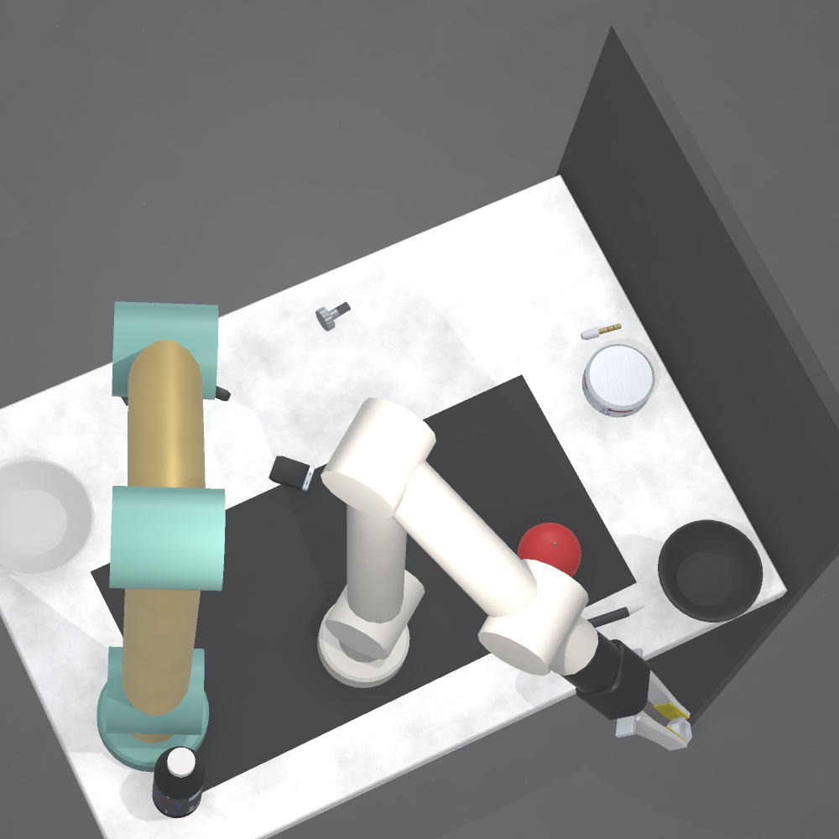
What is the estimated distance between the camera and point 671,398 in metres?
3.45

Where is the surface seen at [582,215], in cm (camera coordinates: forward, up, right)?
(353.2, 25.5, 20.3)

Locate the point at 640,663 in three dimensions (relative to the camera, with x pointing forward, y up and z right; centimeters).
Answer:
(291.4, -25.1, 22.7)

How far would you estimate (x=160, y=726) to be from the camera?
3.10 m

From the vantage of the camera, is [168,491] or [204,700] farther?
[204,700]

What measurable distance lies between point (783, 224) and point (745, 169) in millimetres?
105

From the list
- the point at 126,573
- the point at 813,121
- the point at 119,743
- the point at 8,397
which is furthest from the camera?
the point at 813,121

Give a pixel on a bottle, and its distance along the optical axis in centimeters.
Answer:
(178,782), 308.5 centimeters

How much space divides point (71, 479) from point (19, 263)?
0.94 metres

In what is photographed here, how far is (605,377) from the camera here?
3.41 meters

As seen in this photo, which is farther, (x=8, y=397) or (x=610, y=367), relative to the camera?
(x=8, y=397)

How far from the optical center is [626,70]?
319.8 cm

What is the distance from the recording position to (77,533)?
3.30 meters

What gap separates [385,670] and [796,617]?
3.433ft

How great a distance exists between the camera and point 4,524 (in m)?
3.30

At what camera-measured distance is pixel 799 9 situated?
4.47 metres

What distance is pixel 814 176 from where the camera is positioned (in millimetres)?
4371

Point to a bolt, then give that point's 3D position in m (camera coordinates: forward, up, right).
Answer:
(330, 315), at (3.410, 0.125, -0.106)

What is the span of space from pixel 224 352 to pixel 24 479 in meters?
0.29
